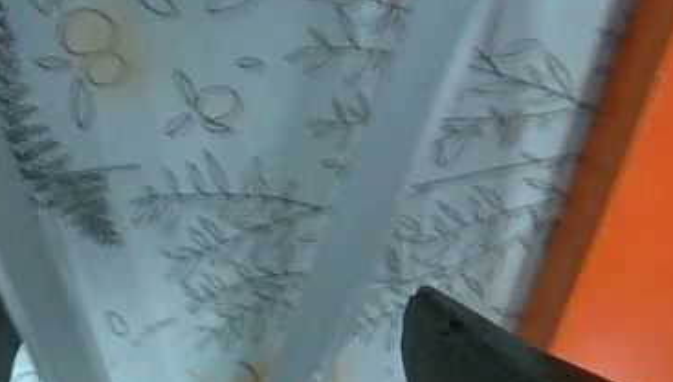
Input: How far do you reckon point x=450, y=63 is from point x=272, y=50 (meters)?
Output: About 0.030 meters
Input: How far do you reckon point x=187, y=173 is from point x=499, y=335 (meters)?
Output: About 0.057 meters
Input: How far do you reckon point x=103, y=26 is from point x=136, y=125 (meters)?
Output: About 0.018 meters
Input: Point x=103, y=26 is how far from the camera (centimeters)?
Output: About 12.2 centimeters
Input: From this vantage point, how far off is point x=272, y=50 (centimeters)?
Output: About 13.0 centimeters
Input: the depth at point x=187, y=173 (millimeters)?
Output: About 137 millimeters
